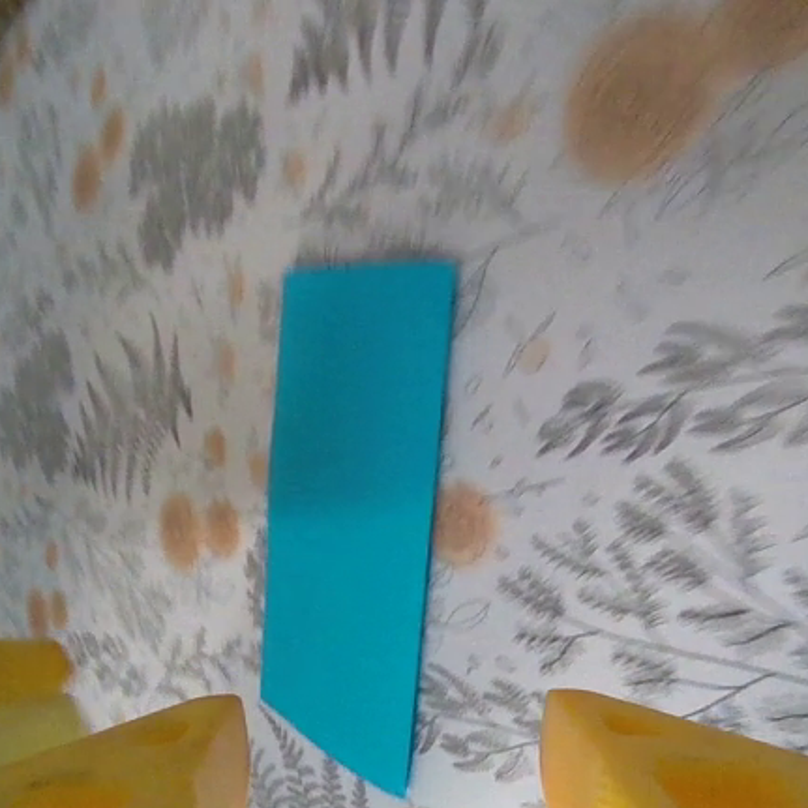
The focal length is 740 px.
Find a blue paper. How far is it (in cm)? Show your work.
Pixel: (366, 329)
Edges: (330, 754), (371, 265)
Size in pixels = √((371 - 330)² + (754 - 265)²) = 491 px
True size ≈ 20.0 cm
Depth = focal length · true size / size in pixels = 740 · 20.0 / 491 = 30.1 cm
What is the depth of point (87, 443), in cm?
46.4
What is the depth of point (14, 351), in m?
0.551
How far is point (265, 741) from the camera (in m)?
0.338
